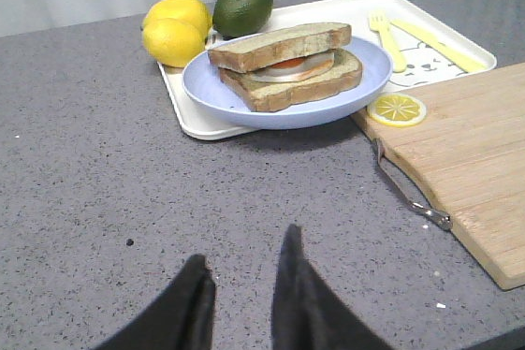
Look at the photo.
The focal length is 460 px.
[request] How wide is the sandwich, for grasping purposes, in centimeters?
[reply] Roughly 7.8 centimeters.
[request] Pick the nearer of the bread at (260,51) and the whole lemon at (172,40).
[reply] The closer one is the bread.
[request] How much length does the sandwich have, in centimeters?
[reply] Roughly 14.6 centimeters.
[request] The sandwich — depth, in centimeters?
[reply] Close to 47.0 centimeters.
